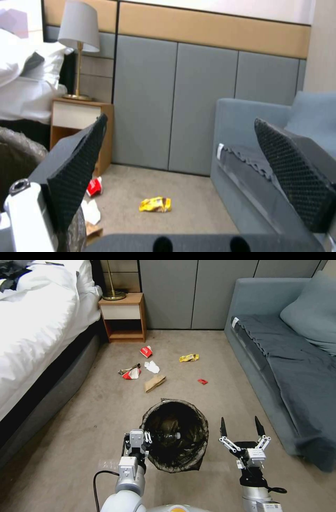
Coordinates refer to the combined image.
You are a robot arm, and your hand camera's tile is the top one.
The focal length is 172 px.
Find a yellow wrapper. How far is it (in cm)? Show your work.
Position in the image: (156, 204)
Opposite edges: (140, 203), (171, 204)
Span in pixels = √((171 − 140)² + (204 − 203)²) = 31 px
Physical span ≈ 17.8 cm
Distance from the camera = focal length × physical span / span in pixels = 172 × 17.8 / 31 = 98.8 cm
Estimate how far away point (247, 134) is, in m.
1.37
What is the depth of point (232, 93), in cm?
156.5
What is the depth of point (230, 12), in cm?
151.4
